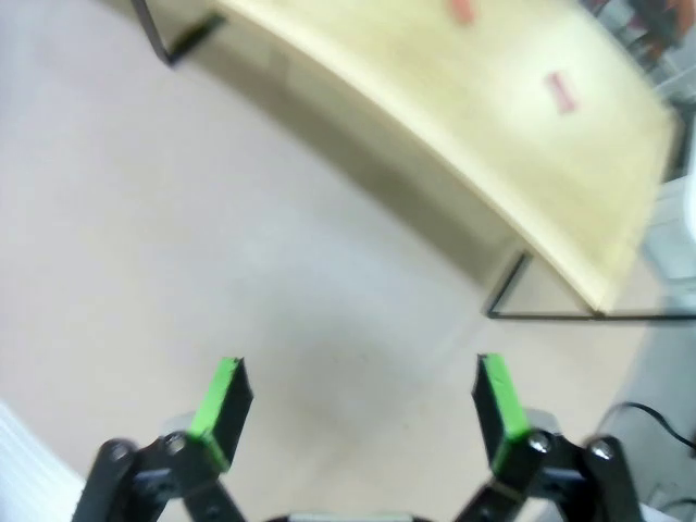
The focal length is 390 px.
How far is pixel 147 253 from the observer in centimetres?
31.9

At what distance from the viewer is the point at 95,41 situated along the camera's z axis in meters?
0.319

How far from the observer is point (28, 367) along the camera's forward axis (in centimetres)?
29.3

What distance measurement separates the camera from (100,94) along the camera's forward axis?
318mm

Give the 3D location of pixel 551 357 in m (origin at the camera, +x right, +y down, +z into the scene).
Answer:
(0.214, 0.092, 0.366)

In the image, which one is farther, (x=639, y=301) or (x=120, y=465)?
(x=639, y=301)

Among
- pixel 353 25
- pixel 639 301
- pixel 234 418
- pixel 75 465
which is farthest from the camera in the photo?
pixel 639 301

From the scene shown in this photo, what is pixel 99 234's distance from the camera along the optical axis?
313 millimetres

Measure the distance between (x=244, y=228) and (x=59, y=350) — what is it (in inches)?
8.73

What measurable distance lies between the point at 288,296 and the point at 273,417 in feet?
0.356

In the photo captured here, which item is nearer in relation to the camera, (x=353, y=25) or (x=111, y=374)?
(x=353, y=25)

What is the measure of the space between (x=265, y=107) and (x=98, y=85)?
18.9cm

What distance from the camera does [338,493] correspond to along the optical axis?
328 millimetres

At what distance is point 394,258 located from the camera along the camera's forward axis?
1.144 ft

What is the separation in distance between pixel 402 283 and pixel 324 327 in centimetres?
8.0

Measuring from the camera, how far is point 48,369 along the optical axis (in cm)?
29.7

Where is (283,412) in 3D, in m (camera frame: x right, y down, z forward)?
(-0.057, 0.127, 0.327)
